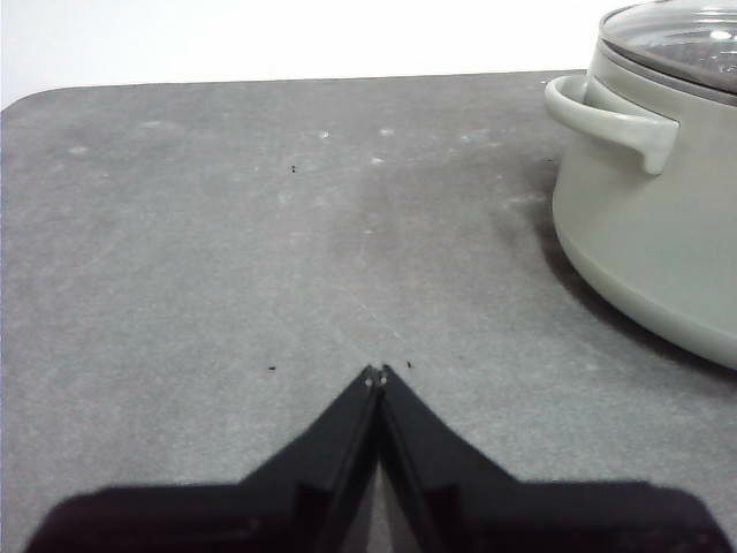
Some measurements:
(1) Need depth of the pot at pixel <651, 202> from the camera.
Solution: 24.6 centimetres
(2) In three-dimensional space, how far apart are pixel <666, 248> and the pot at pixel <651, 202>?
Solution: 2.3 centimetres
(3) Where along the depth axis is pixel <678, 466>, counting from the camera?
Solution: 22.7 centimetres
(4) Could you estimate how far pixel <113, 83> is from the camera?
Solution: 66.9 centimetres
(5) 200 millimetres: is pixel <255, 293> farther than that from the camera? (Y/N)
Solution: Y
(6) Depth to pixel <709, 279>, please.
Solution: 23.5 centimetres
